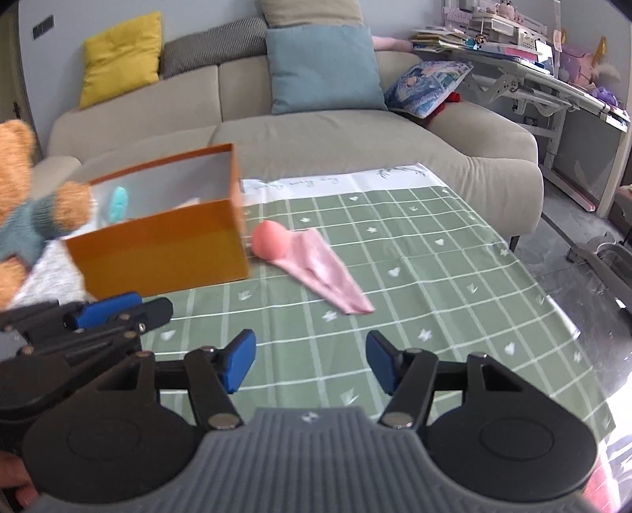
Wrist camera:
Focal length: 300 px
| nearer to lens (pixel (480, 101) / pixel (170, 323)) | pixel (170, 323) |
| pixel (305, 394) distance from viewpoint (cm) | 25 |
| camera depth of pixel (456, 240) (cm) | 40 |
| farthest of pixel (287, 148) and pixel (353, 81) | pixel (353, 81) |
